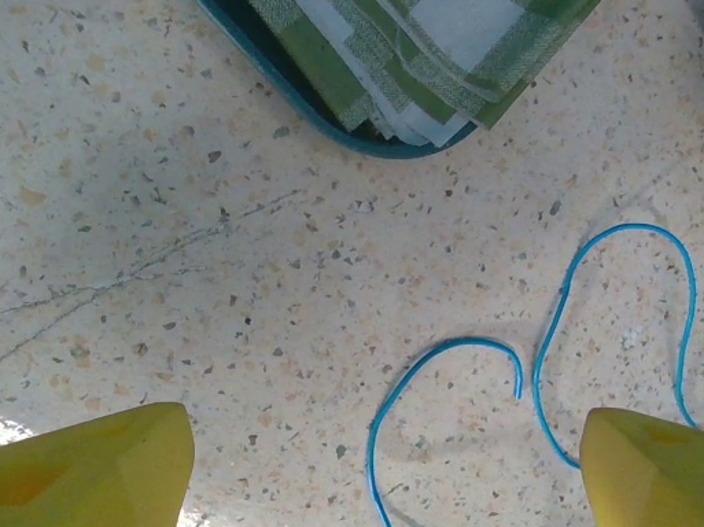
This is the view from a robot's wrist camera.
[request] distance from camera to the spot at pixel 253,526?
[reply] 0.161 m
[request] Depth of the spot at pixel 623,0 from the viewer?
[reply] 0.170 m
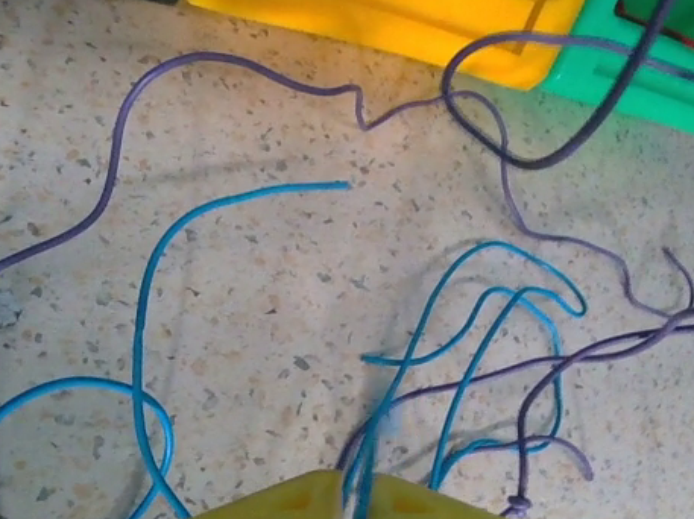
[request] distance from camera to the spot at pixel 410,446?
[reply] 0.167 m
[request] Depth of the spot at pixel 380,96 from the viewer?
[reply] 0.204 m
